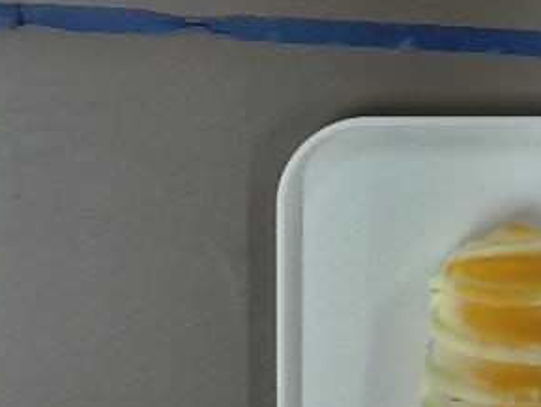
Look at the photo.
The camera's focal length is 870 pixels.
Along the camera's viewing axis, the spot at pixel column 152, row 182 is 35.0 cm out.
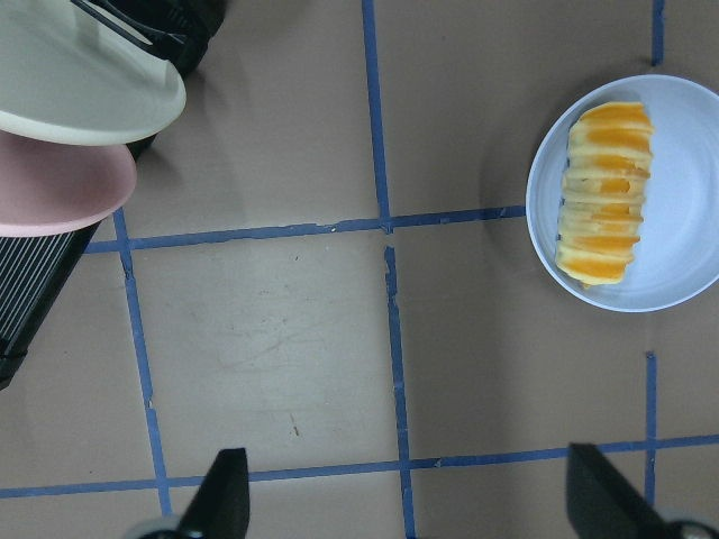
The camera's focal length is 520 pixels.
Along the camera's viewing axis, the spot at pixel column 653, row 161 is 46.2 cm out.
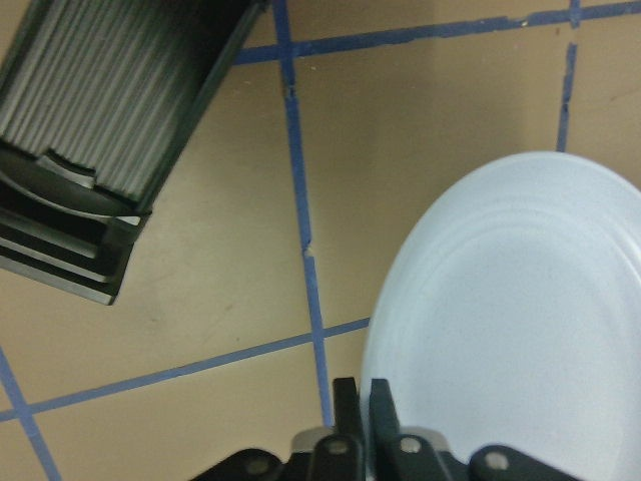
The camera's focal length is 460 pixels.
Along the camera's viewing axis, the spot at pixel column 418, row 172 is 38.8 cm out.
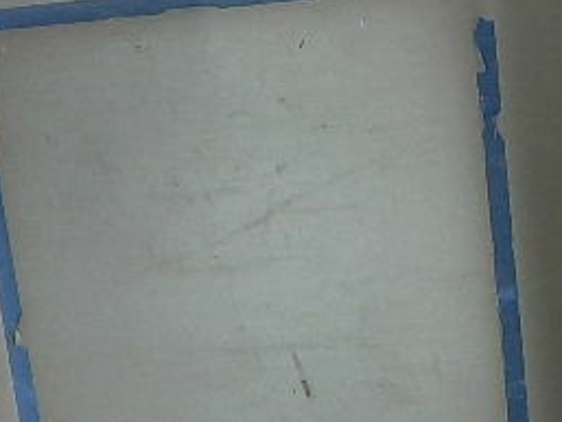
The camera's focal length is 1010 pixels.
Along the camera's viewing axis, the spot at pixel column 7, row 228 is 52.2 cm out.
